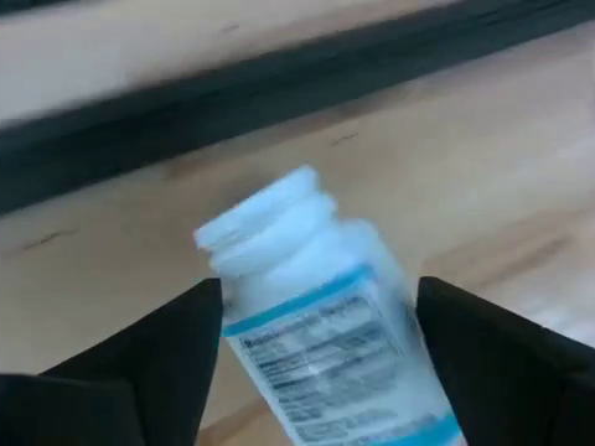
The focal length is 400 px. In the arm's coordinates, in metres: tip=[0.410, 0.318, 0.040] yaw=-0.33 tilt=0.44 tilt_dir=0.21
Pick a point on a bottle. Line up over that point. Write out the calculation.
Bottle: at (324, 335)
Going straight down, the gripper lands at: (319, 297)
Error right in the image ≈ -0.002 m
Error up in the image ≈ -0.008 m
Image right, in the arm's axes = (cos(yaw), sin(yaw)) = (cos(-0.33), sin(-0.33)) = (0.946, -0.324)
Image up, in the arm's axes = (-sin(yaw), cos(yaw)) = (0.324, 0.946)
Move = error right × image right + error up × image up = -0.002 × (0.946, -0.324) + (-0.008) × (0.324, 0.946) = (-0.004, -0.007) m
New position = tip + move = (0.410, 0.318) + (-0.004, -0.007) = (0.406, 0.311) m
Distance to move = √((-0.004)² + (-0.007)²) = 0.008 m
Lined up before moving (within 0.02 m)? 0.008 < 0.02, so yes
